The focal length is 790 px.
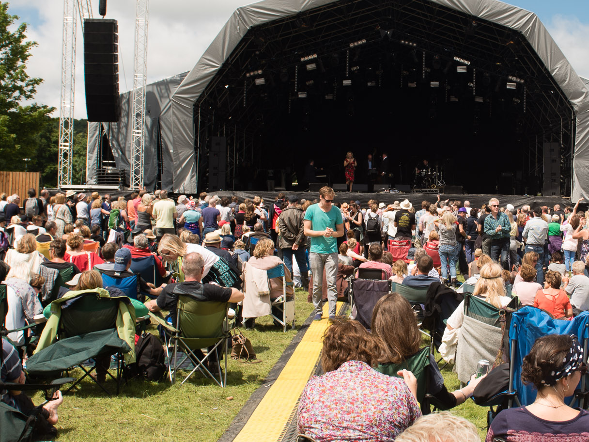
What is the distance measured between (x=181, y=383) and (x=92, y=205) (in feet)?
37.0

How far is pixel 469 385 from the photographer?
533 centimetres

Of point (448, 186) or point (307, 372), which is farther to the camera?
point (448, 186)

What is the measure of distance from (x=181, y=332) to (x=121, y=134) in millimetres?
15651

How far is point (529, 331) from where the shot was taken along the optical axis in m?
5.14

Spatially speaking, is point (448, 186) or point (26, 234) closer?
point (26, 234)

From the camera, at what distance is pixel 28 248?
8289mm

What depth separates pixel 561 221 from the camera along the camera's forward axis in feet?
45.4

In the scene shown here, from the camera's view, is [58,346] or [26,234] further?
[26,234]

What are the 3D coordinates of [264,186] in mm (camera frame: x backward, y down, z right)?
(-29223, -1271, -1000)

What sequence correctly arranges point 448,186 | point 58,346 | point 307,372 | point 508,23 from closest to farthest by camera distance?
point 58,346 → point 307,372 → point 508,23 → point 448,186

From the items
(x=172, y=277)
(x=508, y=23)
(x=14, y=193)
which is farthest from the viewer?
(x=14, y=193)

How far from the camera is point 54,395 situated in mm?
6634

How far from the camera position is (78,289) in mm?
6946

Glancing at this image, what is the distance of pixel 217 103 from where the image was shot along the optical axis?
22280mm

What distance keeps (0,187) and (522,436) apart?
25.2 m

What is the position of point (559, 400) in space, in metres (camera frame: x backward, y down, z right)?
(-3.31, 0.78, 1.15)

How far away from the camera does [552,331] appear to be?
524cm

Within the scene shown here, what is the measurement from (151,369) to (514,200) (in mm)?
15097

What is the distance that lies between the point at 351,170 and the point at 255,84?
12.9 feet

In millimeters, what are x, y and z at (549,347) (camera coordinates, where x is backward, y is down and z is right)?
(-3374, 561, 1126)

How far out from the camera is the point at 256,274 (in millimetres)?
8941

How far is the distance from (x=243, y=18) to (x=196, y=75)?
1922 millimetres
